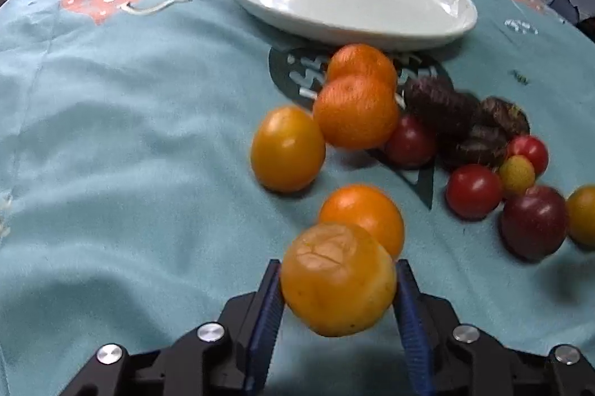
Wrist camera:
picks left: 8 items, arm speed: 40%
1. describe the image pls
A black two-fingered gripper has a round orange fruit between its fingers over a blue-green cloth, with more orange, red and dark fruit and part of a white dish beyond it.
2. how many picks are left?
8 items
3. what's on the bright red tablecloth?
cloth is blue-green, with fruit and a white dish
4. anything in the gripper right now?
Yes, a round, dull orange fruit is between the gripper's fingers.
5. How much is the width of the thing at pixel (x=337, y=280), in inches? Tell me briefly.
Somewhere near 1.5 inches.
